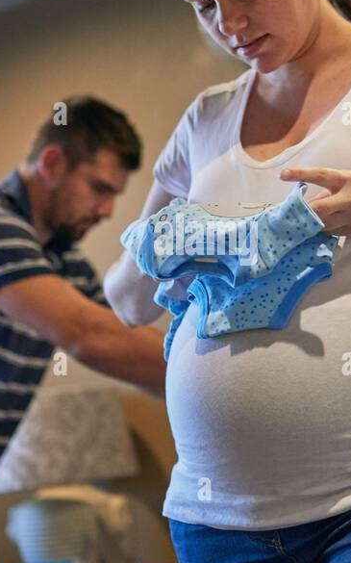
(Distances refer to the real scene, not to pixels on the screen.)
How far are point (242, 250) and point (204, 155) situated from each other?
0.22 m

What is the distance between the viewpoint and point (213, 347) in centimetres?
115

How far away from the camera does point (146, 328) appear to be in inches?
72.2

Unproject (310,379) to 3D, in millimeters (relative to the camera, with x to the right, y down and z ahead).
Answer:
(127, 93, 1063)

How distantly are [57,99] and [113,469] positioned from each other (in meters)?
1.04

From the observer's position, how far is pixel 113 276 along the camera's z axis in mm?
1421

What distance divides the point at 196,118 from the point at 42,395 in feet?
6.40

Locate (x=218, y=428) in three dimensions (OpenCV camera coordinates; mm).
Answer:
(43, 145, 1108)

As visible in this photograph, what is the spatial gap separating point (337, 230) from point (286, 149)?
15 cm

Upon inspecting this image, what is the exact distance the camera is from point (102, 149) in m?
2.19

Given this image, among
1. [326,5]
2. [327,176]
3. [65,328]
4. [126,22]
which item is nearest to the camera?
[327,176]

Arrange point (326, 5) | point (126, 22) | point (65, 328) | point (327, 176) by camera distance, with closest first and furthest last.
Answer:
1. point (327, 176)
2. point (326, 5)
3. point (65, 328)
4. point (126, 22)

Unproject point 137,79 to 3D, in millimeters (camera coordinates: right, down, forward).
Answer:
(-105, -553, 3095)

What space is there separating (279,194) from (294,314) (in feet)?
0.44

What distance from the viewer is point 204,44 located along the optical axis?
2983 millimetres

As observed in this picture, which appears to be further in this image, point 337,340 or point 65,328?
point 65,328

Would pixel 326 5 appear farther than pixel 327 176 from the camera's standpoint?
Yes

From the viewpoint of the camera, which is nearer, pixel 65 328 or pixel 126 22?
pixel 65 328

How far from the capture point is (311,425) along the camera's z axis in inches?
41.3

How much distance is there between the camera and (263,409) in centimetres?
107

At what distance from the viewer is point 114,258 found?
11.1ft

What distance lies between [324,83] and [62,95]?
6.67ft

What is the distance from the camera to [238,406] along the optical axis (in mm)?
1091
